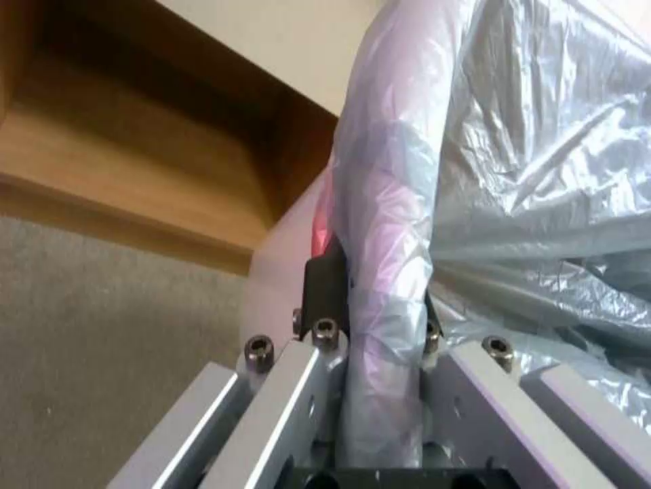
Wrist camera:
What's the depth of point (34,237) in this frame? About 0.399 m
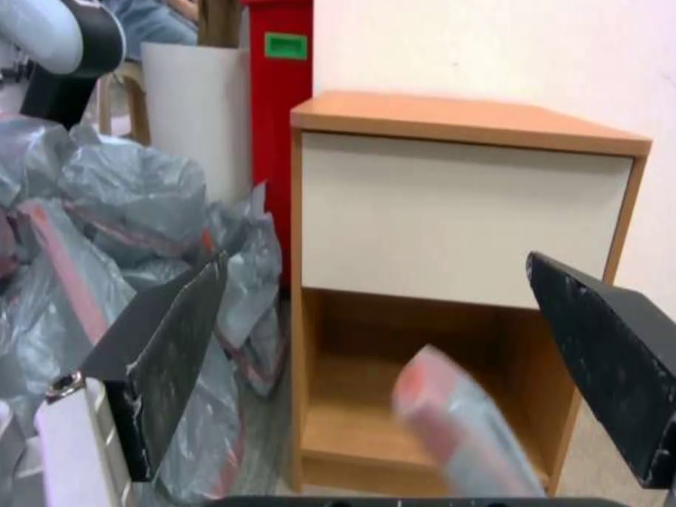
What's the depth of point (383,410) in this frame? About 0.606 m
